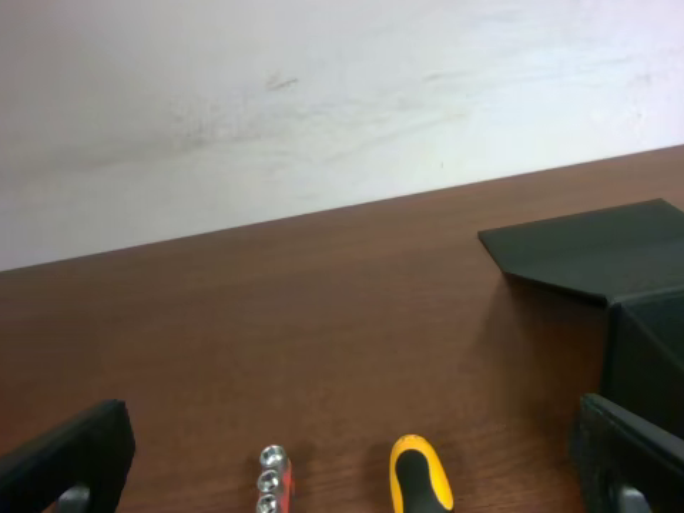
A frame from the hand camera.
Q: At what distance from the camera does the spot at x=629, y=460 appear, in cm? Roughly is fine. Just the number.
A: 7
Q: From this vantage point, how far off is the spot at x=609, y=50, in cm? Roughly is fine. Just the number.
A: 56
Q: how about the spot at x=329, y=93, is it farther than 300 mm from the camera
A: Yes.
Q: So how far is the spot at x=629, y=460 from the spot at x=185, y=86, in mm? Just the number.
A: 578
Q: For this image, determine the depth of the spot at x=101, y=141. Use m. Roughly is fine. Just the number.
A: 0.57
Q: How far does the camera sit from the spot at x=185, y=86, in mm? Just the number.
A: 550
